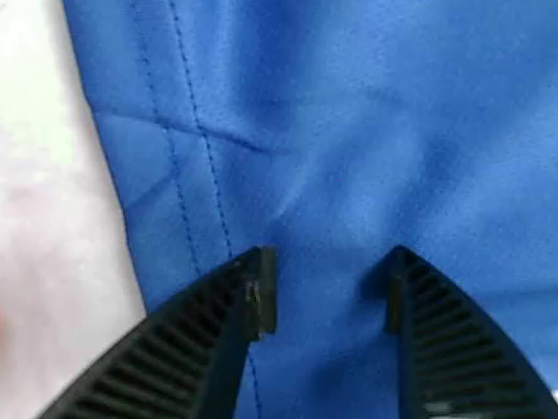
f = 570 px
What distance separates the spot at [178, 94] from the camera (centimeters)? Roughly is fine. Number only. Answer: 12
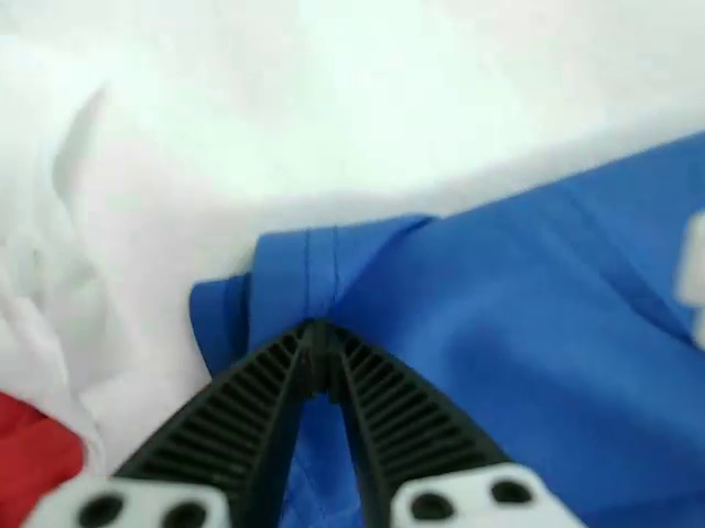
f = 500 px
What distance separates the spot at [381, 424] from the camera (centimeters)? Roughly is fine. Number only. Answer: 9
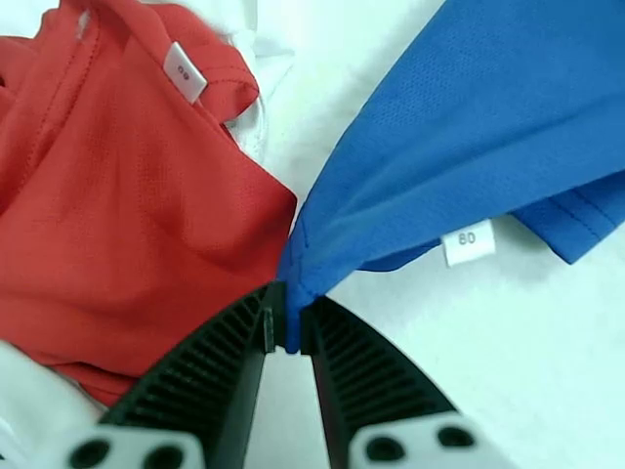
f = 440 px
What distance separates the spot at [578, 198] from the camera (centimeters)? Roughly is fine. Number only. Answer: 15
